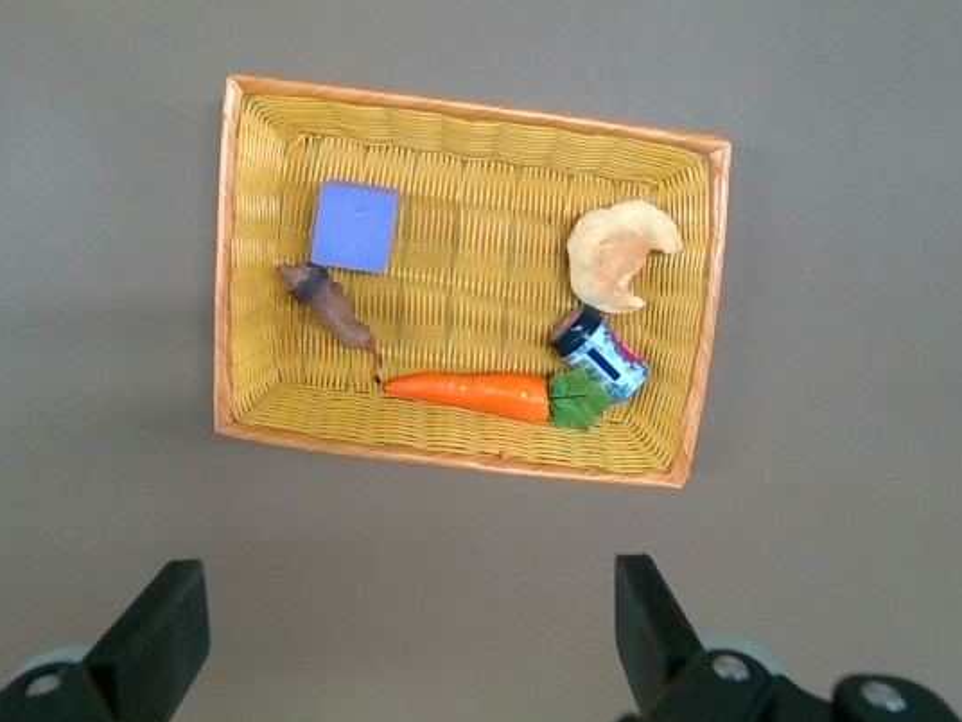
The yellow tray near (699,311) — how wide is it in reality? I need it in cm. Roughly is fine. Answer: ~28 cm
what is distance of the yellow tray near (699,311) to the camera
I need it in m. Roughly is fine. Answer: ~0.56 m
